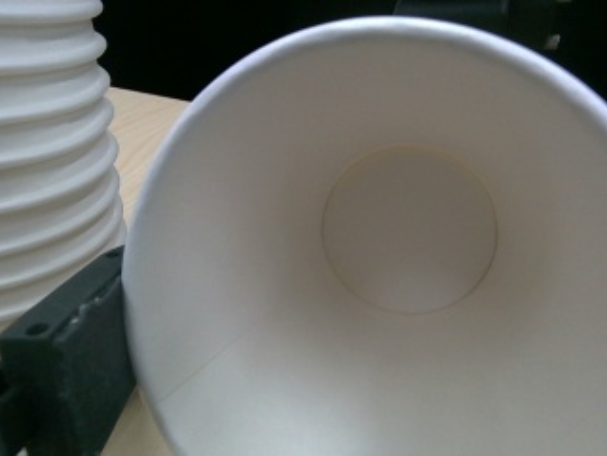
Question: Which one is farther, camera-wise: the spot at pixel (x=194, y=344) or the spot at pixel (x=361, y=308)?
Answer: spot at pixel (x=361, y=308)

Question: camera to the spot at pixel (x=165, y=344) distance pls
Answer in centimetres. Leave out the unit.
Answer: 8.1

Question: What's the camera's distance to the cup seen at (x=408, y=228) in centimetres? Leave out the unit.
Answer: 11.8

